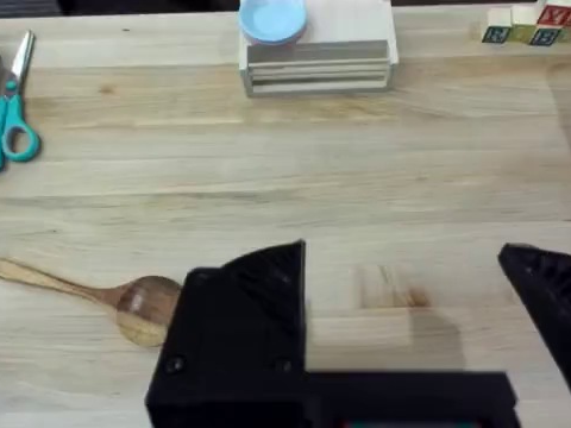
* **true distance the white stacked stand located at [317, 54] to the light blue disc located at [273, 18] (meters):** 0.065
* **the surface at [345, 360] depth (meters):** 0.431
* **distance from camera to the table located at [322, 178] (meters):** 0.504
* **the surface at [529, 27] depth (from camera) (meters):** 0.531
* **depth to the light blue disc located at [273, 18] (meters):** 0.509
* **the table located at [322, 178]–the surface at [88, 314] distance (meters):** 0.293
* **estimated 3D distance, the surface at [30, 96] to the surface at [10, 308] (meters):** 0.270
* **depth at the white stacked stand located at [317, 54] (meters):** 0.516
